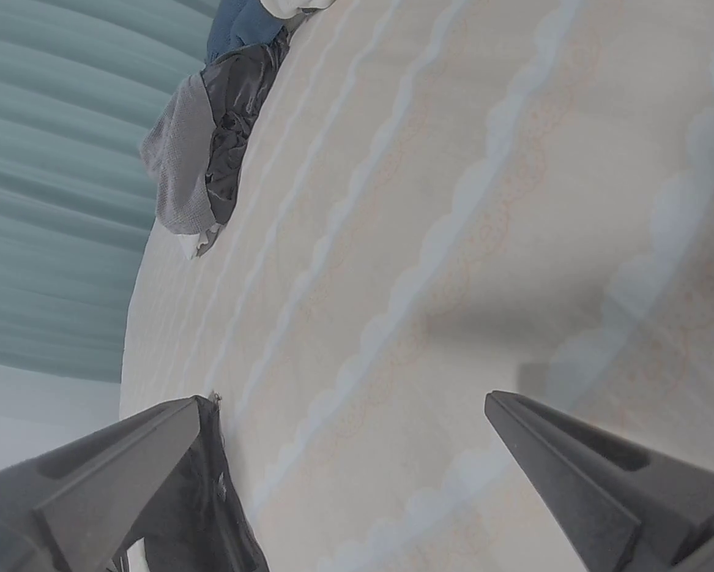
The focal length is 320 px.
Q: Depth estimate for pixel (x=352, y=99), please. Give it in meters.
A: 0.212 m
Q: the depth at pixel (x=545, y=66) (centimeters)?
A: 10.6 cm
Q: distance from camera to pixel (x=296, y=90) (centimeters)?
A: 29.7 cm
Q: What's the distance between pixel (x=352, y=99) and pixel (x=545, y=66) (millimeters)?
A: 144 mm
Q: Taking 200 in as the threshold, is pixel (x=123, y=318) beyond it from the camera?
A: no
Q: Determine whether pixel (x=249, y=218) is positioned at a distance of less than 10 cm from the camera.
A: no
